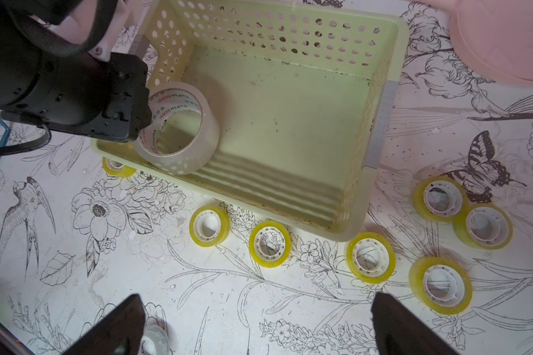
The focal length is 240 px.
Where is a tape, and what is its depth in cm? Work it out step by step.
Location: (439, 281)
Edge pixels: (426, 305), (455, 262)
Size in pixels = sqrt((455 - 426)**2 + (305 - 262)**2) = 52 px
Real size ~ 4.9 cm
Depth = focal length * real size / size in pixels = 240 * 4.9 / 52 = 22.6 cm
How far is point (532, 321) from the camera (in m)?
0.227
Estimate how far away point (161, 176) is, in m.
0.242
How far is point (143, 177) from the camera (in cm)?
34.1
